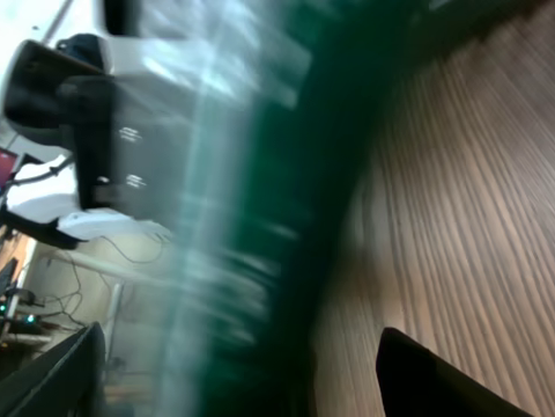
the spot at (184,41) depth (inches): 7
nearer item, the spot at (84,50) vs the spot at (479,176): spot at (479,176)
depth to the spot at (438,141) (inches): 15
3D distance between the spot at (553,70) and the spot at (438,141) (inches): 4
